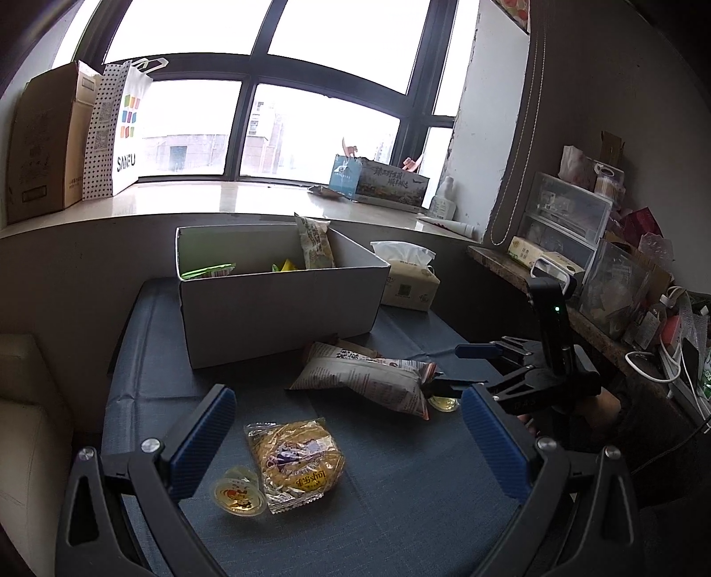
Give the 3D distance separating the cluttered shelf seen at (578, 249) and the grey cardboard box seen at (276, 311). (Unit: cm) 92.7
Give the 3D distance separating the large white snack bag seen at (369, 382) and the small jelly cup seen at (238, 493). (Unit: cm) 17.4
Give the 3D distance separating the spot at pixel (577, 310) and the yellow wrapped cake seen at (296, 460). (Unit: cm) 70.6
Give the 3D distance separating the spot at pixel (389, 459) and the spot at pixel (353, 466). (Unit: cm) 4.1
Give the 3D distance separating the spot at pixel (531, 289) and the spot at pixel (188, 285). (Unit: cm) 31.3
